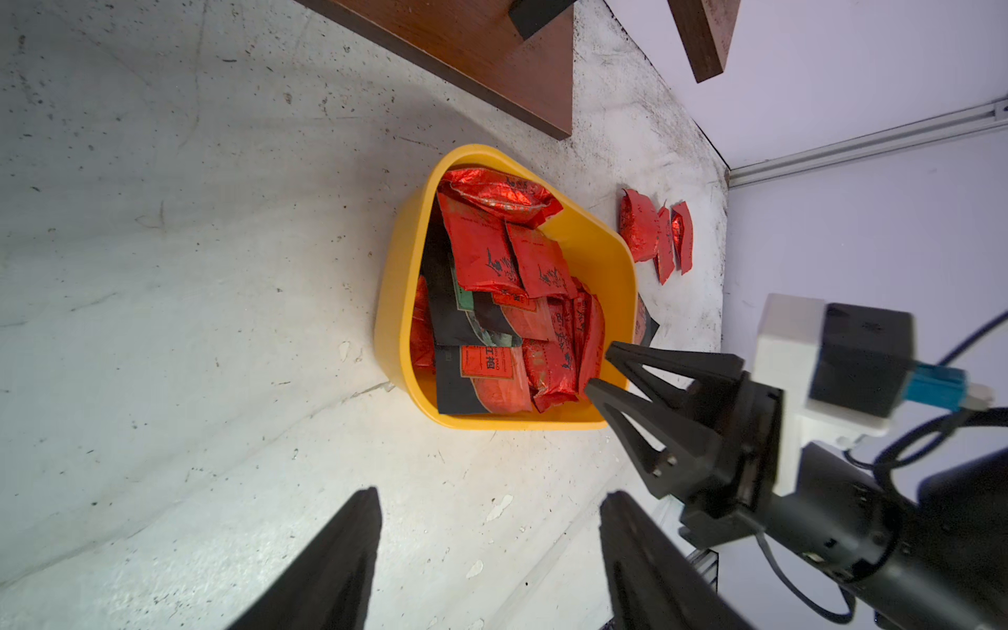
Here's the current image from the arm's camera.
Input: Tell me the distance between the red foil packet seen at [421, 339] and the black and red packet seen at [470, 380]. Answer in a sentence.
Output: The distance is about 3.8 centimetres.
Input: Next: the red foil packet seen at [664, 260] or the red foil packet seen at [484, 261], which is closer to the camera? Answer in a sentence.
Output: That's the red foil packet seen at [484, 261].
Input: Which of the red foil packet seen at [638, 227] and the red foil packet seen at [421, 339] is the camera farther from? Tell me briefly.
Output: Farther: the red foil packet seen at [638, 227]
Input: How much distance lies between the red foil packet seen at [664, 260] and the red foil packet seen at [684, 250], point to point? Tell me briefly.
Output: Roughly 7.3 centimetres.
